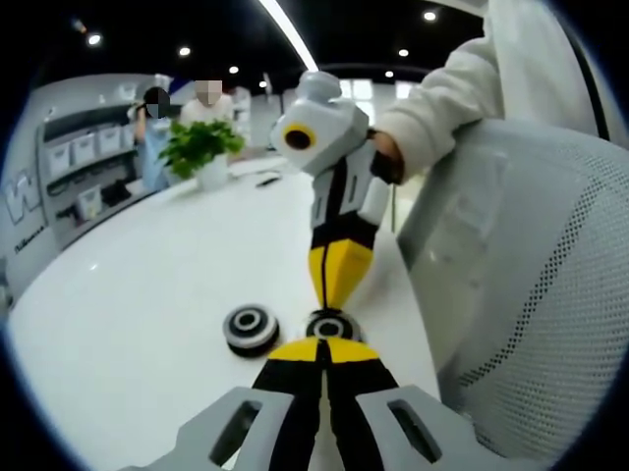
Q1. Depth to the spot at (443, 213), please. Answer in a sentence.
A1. Along the camera's viewing axis, the spot at (443, 213) is 8.9 inches out.

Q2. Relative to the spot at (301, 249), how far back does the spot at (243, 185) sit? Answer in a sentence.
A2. The spot at (243, 185) is farther from the camera than the spot at (301, 249) by 16.9 inches.

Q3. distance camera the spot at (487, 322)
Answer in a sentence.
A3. The spot at (487, 322) sits 4.8 inches from the camera.

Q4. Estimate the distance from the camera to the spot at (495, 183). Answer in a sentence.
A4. In this image, the depth of the spot at (495, 183) is roughly 5.8 inches.

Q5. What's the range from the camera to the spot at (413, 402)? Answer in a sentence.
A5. The depth of the spot at (413, 402) is 1.9 inches.

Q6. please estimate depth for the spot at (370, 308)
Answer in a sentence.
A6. Along the camera's viewing axis, the spot at (370, 308) is 6.7 inches out.

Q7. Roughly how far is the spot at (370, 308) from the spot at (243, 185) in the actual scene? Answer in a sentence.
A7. The segment joining the spot at (370, 308) and the spot at (243, 185) has a length of 26.1 inches.

